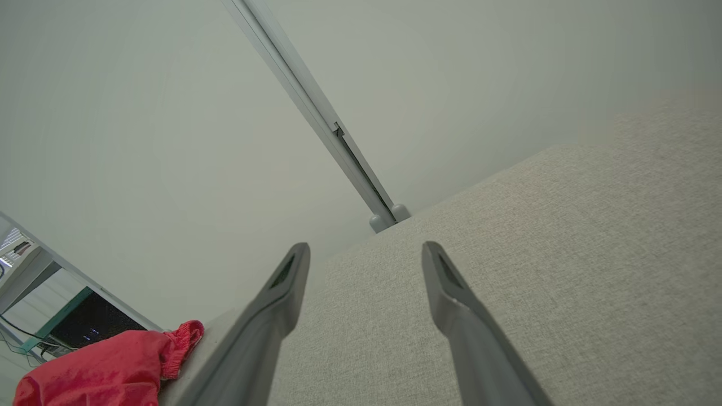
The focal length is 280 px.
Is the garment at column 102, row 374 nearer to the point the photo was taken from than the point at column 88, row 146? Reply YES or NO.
YES
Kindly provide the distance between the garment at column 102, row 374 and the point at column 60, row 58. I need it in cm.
72.0 centimetres or so.
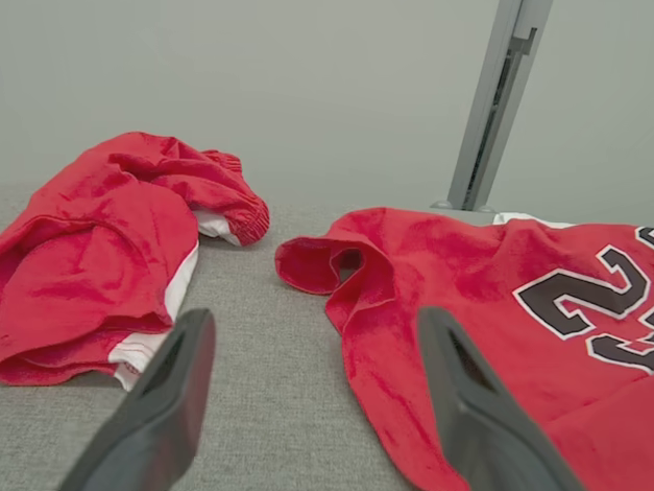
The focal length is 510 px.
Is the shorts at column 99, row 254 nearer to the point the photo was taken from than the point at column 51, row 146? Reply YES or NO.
YES
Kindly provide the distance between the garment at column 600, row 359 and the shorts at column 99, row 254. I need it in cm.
27.5 centimetres or so.
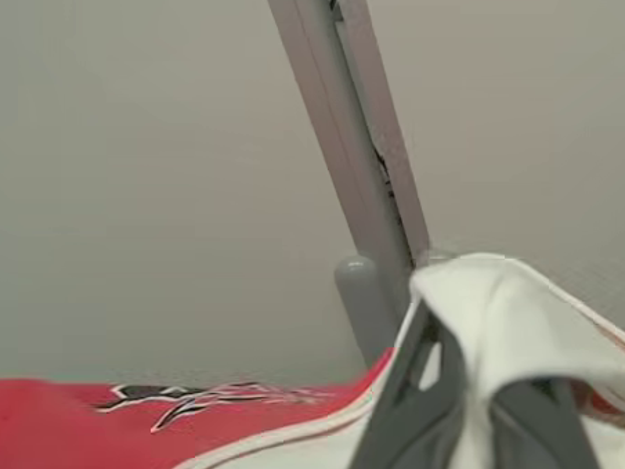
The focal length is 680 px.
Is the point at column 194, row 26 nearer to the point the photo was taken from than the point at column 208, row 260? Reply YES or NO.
YES
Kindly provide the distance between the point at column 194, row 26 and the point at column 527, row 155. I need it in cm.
21.7 centimetres or so.
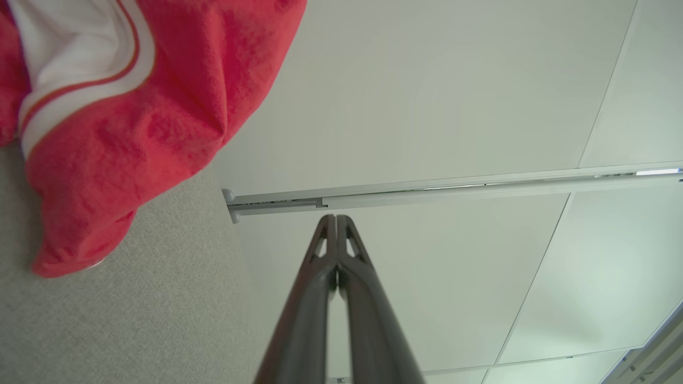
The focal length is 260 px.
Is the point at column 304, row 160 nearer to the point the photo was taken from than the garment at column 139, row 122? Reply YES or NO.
NO
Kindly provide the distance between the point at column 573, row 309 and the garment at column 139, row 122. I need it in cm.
145.1 centimetres or so.
